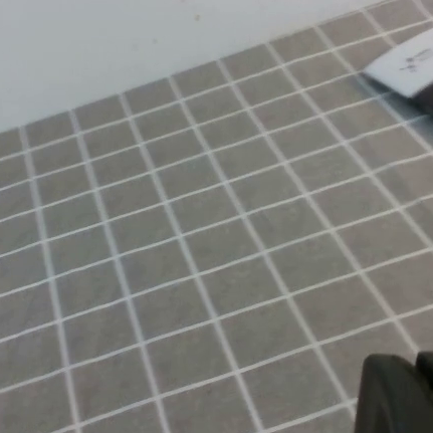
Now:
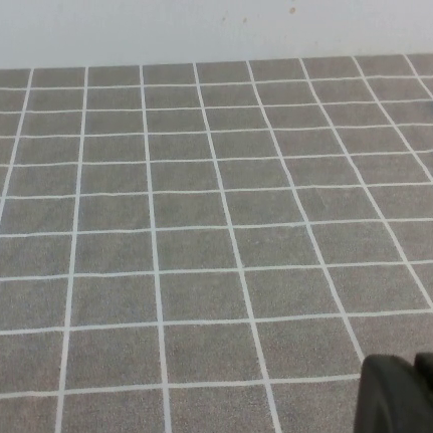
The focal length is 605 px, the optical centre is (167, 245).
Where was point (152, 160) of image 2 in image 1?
[109, 218]
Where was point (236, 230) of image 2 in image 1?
[203, 277]
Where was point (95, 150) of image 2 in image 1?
[54, 222]
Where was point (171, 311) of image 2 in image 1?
[164, 382]
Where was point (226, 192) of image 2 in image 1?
[184, 236]
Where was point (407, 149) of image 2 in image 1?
[338, 140]
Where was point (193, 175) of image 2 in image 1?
[150, 225]
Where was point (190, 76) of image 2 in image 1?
[120, 110]
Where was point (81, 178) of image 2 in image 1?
[49, 258]
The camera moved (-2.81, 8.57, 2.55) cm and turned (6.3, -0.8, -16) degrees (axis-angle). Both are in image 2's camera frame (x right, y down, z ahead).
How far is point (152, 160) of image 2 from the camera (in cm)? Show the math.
Same point in image 1: (109, 218)
Lens distortion: small
Without the rotation = (109, 218) rotated by (-6.3, 0.8, 16) degrees = (118, 270)
Parallax in y = 270 - 160 = 110 px
Pixels from centre = 270 - 245 = 25 px
Depth = (focal length * move down - pixels from centre * move ahead) / parallax = (605 * 8.57 - 25 * 2.55) / 110 = (5184.85 - 63.75) / 110 = 5121.1 / 110 = 46.6 cm
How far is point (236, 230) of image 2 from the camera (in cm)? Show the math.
Same point in image 1: (203, 277)
Lens distortion: small
Without the rotation = (203, 277) rotated by (-6.3, 0.8, 16) degrees = (192, 354)
Parallax in y = 354 - 230 = 124 px
Pixels from centre = 354 - 245 = 109 px
Depth = (focal length * move down - pixels from centre * move ahead) / parallax = (605 * 8.57 - 109 * 2.55) / 124 = (5184.85 - 277.95) / 124 = 4906.9 / 124 = 39.6 cm
